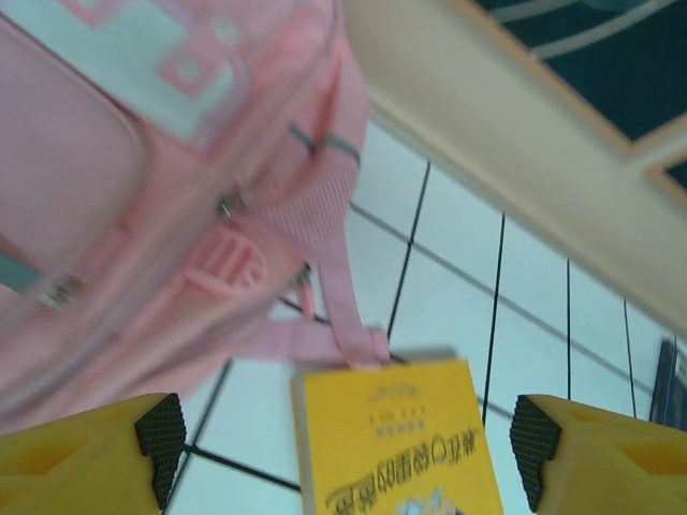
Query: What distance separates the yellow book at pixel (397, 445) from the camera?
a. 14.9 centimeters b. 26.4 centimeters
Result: b
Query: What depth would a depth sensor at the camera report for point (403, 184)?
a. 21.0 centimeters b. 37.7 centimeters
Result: b
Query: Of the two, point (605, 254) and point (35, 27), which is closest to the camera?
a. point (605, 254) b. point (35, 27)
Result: b
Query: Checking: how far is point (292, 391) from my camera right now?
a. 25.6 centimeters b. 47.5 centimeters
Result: a
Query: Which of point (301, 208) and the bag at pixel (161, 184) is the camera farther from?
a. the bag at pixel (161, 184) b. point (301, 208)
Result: b
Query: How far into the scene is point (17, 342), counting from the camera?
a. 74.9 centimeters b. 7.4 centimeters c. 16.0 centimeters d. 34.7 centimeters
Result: c
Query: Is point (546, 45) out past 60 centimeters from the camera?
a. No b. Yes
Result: a
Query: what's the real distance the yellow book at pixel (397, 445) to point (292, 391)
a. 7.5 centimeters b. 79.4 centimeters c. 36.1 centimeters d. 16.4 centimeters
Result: a
